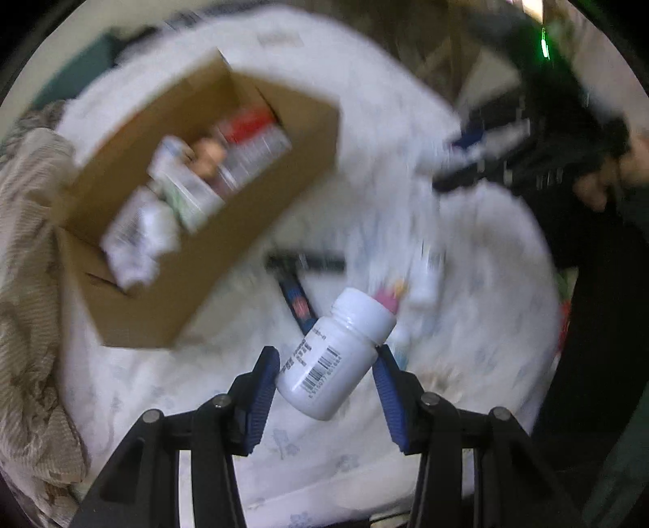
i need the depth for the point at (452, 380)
It's about 0.223 metres away.
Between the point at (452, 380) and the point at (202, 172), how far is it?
Around 0.350 metres.
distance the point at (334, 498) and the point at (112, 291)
Just about 0.314 metres.
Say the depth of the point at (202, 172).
Roughly 0.232 metres from the viewpoint.
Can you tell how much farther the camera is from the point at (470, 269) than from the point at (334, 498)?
About 0.058 metres.
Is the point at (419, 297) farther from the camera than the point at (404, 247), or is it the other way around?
My answer is the point at (404, 247).
